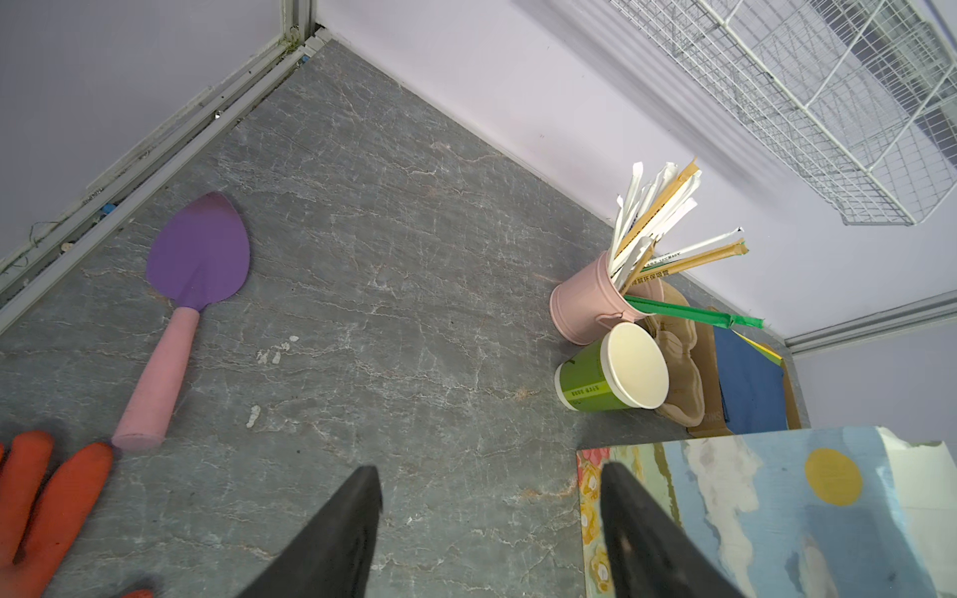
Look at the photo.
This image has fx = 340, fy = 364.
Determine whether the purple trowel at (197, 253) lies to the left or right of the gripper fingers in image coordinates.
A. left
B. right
A
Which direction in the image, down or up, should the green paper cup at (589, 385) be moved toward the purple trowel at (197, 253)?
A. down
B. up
B
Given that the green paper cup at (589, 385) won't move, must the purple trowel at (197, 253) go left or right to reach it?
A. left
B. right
B
